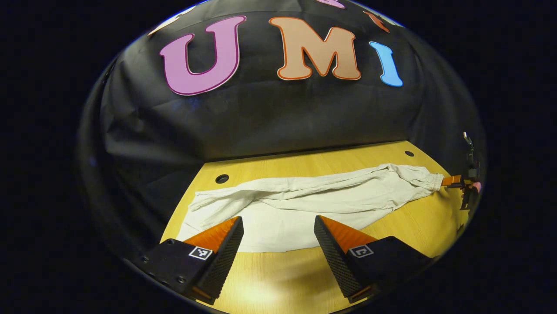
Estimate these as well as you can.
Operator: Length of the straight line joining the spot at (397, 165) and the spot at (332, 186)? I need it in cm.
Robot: Best guess: 33.0 cm.
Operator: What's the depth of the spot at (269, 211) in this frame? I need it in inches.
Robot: Somewhere near 12.5 in.
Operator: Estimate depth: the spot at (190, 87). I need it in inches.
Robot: That's 12.8 in.
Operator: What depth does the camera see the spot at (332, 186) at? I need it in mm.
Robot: Its depth is about 356 mm.
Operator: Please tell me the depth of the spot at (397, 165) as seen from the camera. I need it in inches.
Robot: 15.6 in, roughly.
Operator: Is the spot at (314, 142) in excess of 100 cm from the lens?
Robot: no
